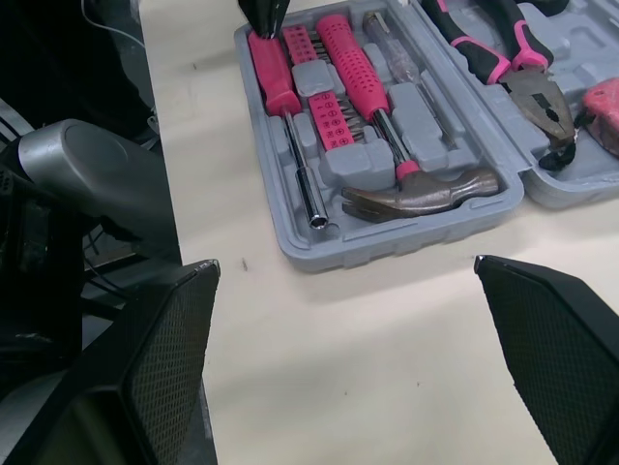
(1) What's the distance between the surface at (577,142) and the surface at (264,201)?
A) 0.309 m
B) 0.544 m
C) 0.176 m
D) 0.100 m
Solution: C)
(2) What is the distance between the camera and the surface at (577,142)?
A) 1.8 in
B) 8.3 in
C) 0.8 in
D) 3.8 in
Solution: B)
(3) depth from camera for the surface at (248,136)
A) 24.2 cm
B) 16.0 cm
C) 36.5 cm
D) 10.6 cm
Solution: A)
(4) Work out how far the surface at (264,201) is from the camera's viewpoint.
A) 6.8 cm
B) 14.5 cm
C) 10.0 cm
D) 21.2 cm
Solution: D)
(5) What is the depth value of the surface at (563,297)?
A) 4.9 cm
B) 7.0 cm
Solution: B)
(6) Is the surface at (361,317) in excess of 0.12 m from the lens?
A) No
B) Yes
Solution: B)
